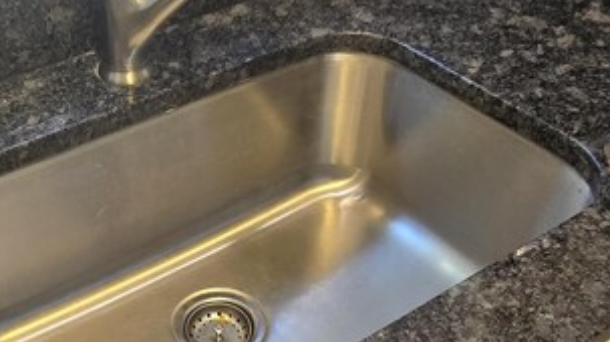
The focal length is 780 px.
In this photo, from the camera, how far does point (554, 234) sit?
0.75 metres

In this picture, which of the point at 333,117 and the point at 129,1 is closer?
the point at 129,1

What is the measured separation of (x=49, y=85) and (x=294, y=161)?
0.36 metres

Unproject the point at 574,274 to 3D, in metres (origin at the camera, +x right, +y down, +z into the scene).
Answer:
(0.23, 0.09, 0.71)

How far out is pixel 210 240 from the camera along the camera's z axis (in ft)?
3.36

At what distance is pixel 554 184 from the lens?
2.91 ft

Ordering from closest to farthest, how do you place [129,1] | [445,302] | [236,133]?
[445,302], [129,1], [236,133]

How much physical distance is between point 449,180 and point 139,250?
0.40 meters

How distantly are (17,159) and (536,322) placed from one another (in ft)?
1.75

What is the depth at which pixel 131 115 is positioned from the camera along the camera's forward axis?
886 millimetres

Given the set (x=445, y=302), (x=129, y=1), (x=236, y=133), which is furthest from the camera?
(x=236, y=133)

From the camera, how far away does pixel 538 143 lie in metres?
0.90

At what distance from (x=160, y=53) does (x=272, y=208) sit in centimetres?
27

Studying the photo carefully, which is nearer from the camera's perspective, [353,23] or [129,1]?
[129,1]

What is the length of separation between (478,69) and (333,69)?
182mm

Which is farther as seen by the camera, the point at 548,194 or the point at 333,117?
the point at 333,117

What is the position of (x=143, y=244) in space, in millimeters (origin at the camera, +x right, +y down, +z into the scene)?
(-206, 94, 974)

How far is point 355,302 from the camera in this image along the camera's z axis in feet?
3.17

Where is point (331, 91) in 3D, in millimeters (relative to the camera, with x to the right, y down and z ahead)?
(32, -105, 1058)

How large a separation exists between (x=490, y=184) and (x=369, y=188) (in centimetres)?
19

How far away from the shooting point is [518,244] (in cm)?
96

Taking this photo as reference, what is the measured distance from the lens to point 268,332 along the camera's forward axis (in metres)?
0.93

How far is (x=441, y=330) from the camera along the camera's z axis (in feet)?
2.13
